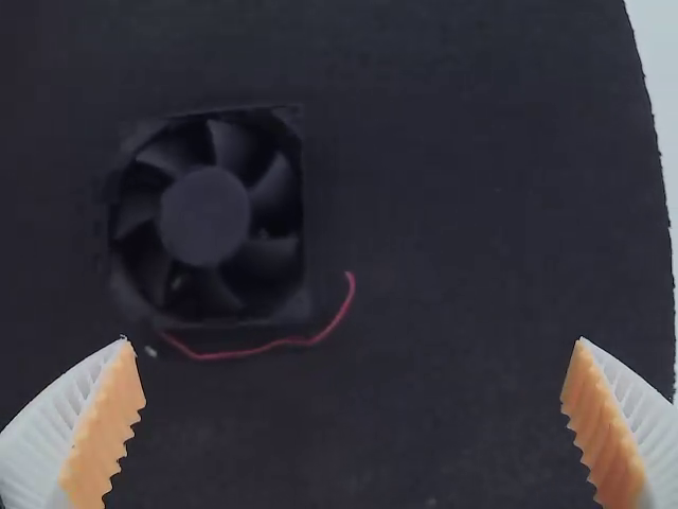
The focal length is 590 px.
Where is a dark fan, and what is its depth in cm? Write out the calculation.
Pixel: (206, 217)
Opposite edges: (203, 116), (207, 320)
Size in pixels = sqrt((207 - 203)**2 + (320 - 116)**2) = 204 px
True size ~ 9.4 cm
Distance from the camera = focal length * true size / size in pixels = 590 * 9.4 / 204 = 27.2 cm
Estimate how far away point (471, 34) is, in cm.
28.7
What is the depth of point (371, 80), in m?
0.29
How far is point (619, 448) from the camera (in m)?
0.09
